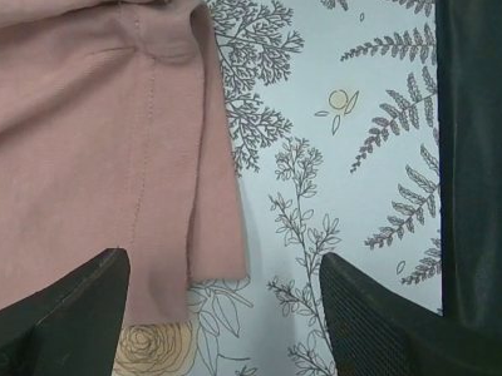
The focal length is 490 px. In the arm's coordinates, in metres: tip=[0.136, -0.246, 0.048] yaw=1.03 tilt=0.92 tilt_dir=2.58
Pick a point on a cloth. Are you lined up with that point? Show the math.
Cloth: at (29, 117)
Where the gripper would land if it went straight down: (219, 254)
Gap right in the picture ≈ -0.072 m
Gap up in the picture ≈ 0.051 m
Picture right, in the arm's axes = (cos(yaw), sin(yaw)) = (cos(1.03), sin(1.03)) = (0.515, 0.857)
Picture up, in the arm's axes = (-sin(yaw), cos(yaw)) = (-0.857, 0.515)
Move = gap right × picture right + gap up × picture up = -0.072 × (0.515, 0.857) + 0.051 × (-0.857, 0.515) = (-0.081, -0.035) m
Target = tip + move = (0.136, -0.246) + (-0.081, -0.035) = (0.055, -0.281) m
Length of the move = √((-0.081)² + (-0.035)²) = 0.088 m
Lined up (within 0.02 m)? 0.088 ≥ 0.02, so no
